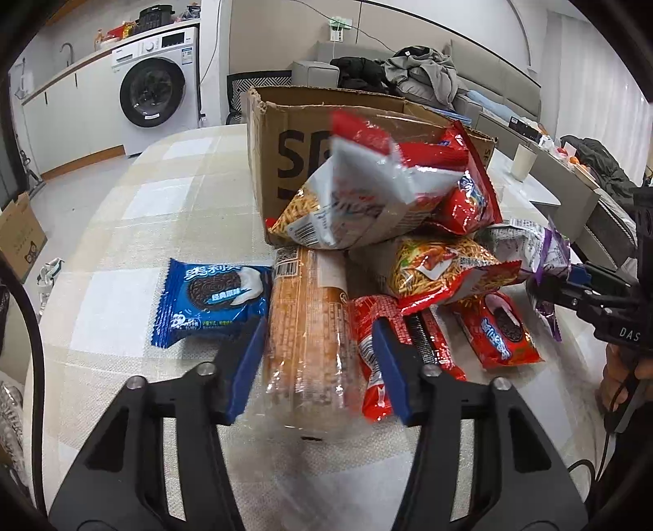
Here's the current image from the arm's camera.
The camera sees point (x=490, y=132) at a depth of 1.206 m.
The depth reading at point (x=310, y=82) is 1.229 m.
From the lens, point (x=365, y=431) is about 0.107 m away.
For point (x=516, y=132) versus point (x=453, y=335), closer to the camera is point (x=453, y=335).
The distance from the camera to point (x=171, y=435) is 0.091 m.
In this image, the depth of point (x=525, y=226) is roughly 0.125 m.
